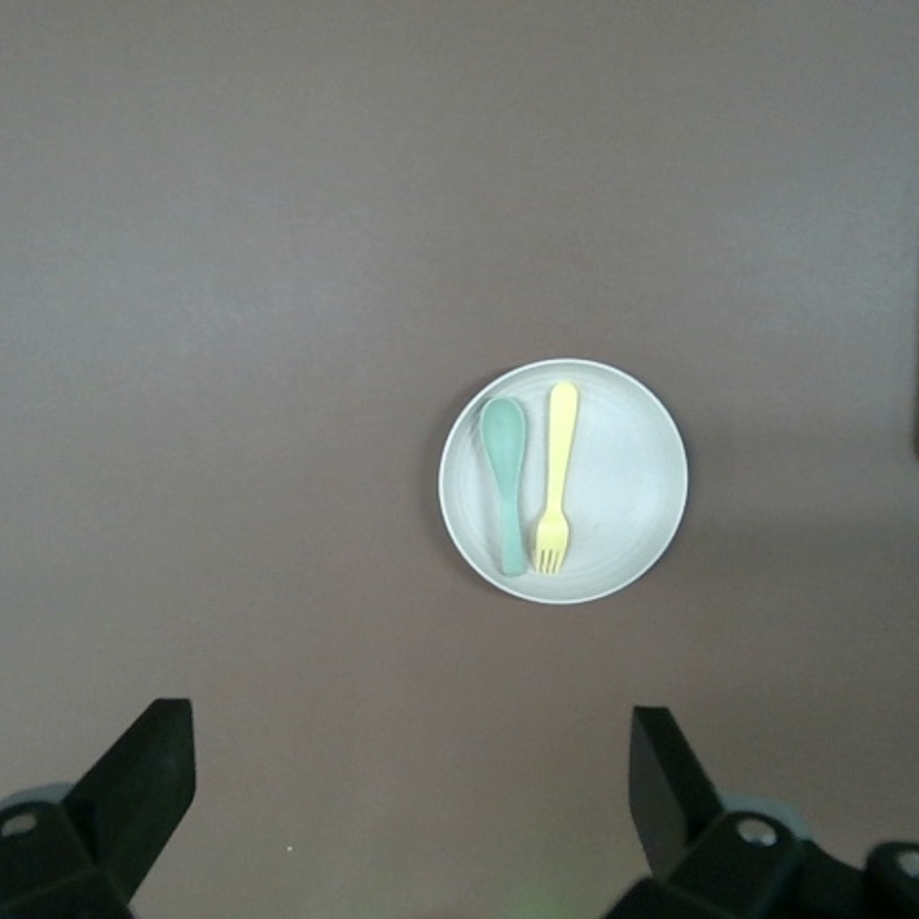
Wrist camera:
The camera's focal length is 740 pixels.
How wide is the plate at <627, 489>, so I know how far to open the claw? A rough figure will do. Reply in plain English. In reality, the plate at <627, 489> is 20 centimeters wide.
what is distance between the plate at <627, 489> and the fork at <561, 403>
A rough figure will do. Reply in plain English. A string stretched from the plate at <627, 489> to the fork at <561, 403> would measure 9 centimeters.
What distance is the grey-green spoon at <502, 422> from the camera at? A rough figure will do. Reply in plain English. The camera is separated from the grey-green spoon at <502, 422> by 59 centimeters.
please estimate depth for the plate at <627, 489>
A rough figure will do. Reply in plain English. From the lens, the plate at <627, 489> is about 61 centimeters away.
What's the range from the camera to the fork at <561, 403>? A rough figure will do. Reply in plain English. Measured from the camera, the fork at <561, 403> is 60 centimeters away.
